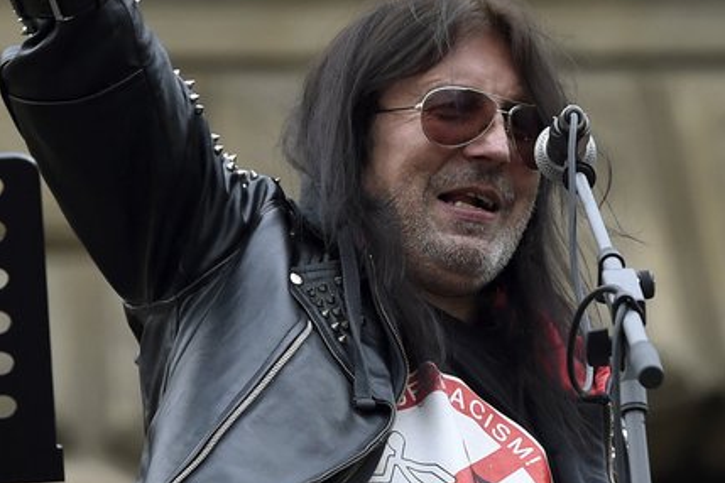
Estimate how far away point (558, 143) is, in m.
8.73
